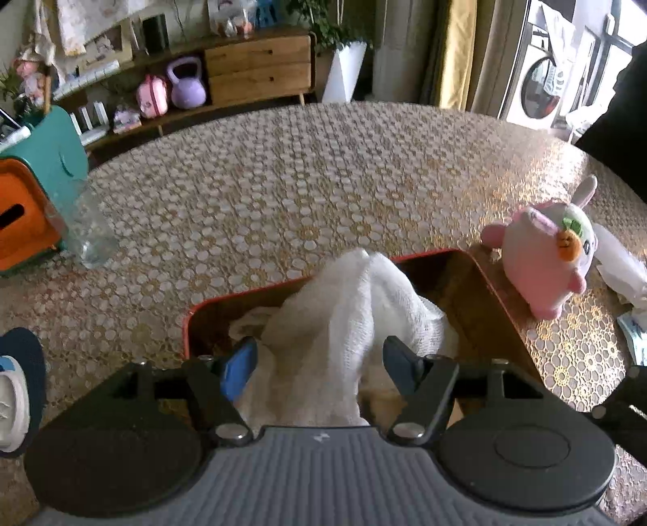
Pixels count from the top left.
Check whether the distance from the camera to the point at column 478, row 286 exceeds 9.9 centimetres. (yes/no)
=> yes
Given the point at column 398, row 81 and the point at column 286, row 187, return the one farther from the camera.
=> the point at column 398, row 81
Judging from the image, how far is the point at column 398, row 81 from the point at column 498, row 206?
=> about 146.9 centimetres
